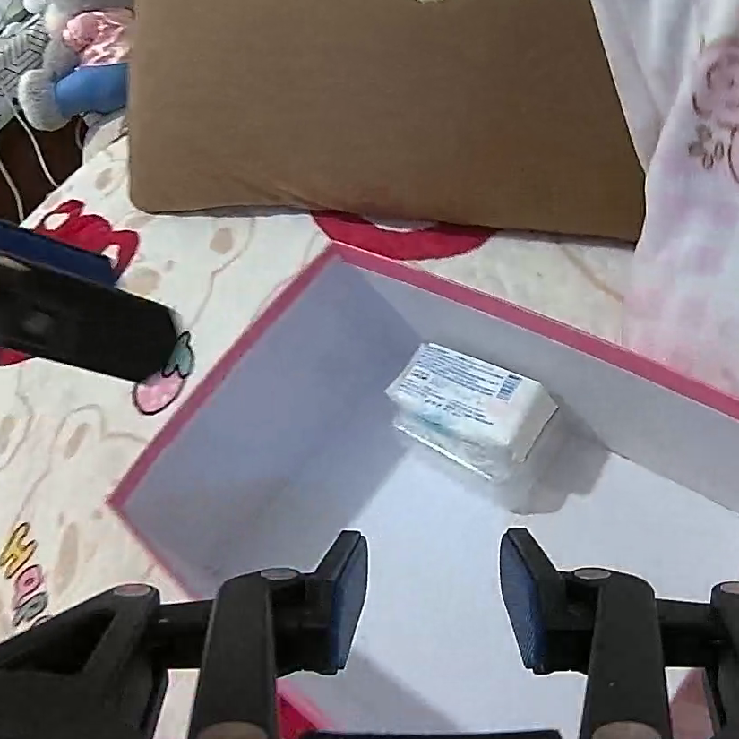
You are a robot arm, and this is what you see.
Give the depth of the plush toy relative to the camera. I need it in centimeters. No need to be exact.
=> Close to 82 centimetres.
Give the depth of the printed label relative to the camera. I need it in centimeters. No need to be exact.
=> Close to 32 centimetres.
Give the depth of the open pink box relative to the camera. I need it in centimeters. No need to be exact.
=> Close to 27 centimetres.
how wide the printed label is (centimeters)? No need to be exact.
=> Maybe 4 centimetres.
